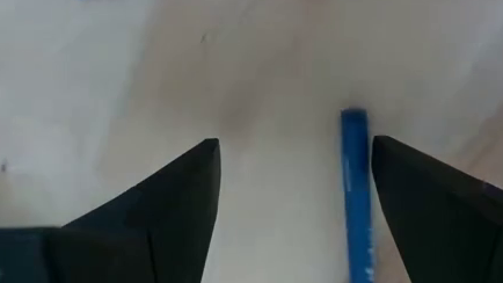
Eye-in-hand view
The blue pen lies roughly 1 inch from the fingertips.
